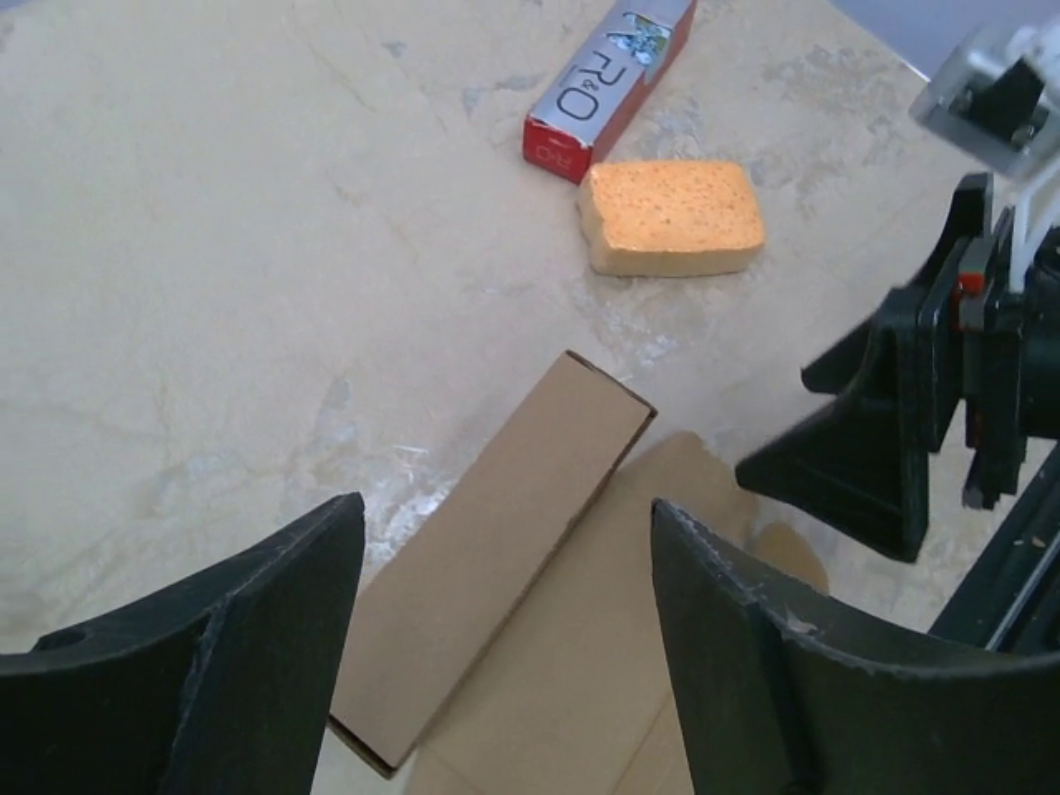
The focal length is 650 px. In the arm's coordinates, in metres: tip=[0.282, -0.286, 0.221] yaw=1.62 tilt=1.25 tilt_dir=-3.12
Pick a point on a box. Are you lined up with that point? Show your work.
Box: at (572, 128)
Going straight down, the gripper lands at: (485, 579)
Error right in the picture ≈ 0.047 m
Error up in the picture ≈ 0.287 m
Picture right, in the arm's axes = (cos(yaw), sin(yaw)) = (cos(1.62), sin(1.62)) = (-0.049, 0.999)
Picture up, in the arm's axes = (-sin(yaw), cos(yaw)) = (-0.999, -0.049)
Move = error right · picture right + error up · picture up = 0.047 · (-0.049, 0.999) + 0.287 · (-0.999, -0.049) = (-0.289, 0.033) m
Goal = tip + move = (0.282, -0.286) + (-0.289, 0.033) = (-0.007, -0.253) m
Length of the move = √((-0.289)² + 0.033²) = 0.291 m
Lined up (within 0.02 m)? 0.291 ≥ 0.02, so no
